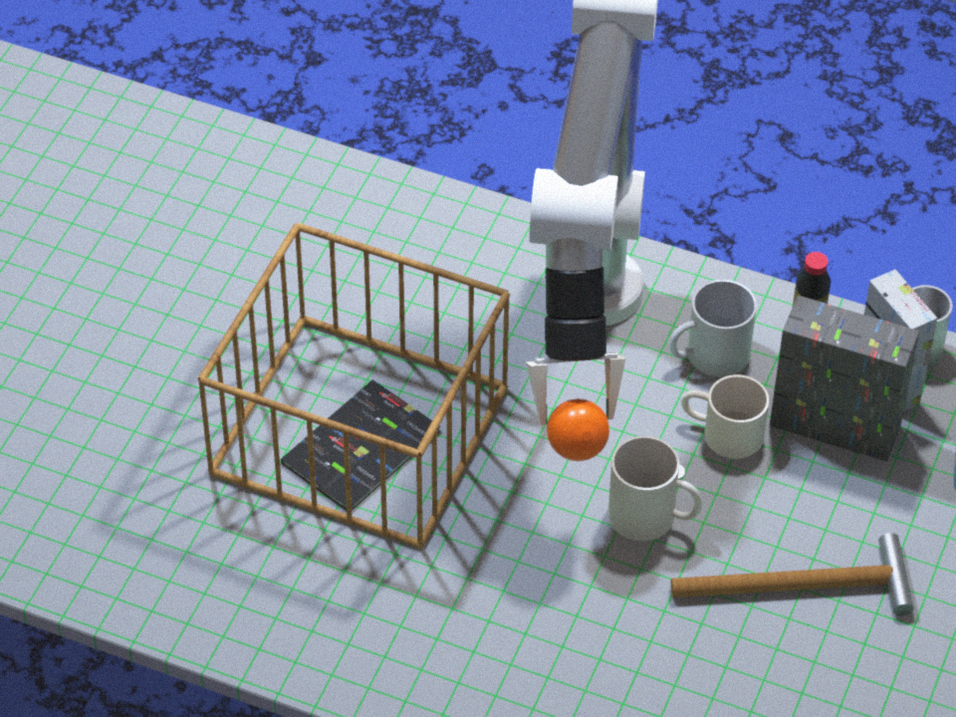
What is the distance between the camera and the book at (363, 456), in m?
Answer: 3.73m
What is the distance between the camera and the hammer at (812, 579), in m?
Answer: 3.59m
What is the distance between the camera and the spot at pixel (133, 356), in m?
Answer: 3.85m
What is the distance between the camera and the mug at (732, 415), in m?
Answer: 3.78m
What is the distance between the camera and the spot at pixel (621, 491), in m?
Answer: 3.59m
What is the distance between the camera and the spot at pixel (613, 126), in m?
Answer: 3.46m
Straight-line distance, the mug at (732, 415) to the spot at pixel (913, 182), in m?
Answer: 1.52m
Of the spot at pixel (913, 182) and the spot at pixel (232, 511), which has the smaller depth?
Answer: The spot at pixel (232, 511)
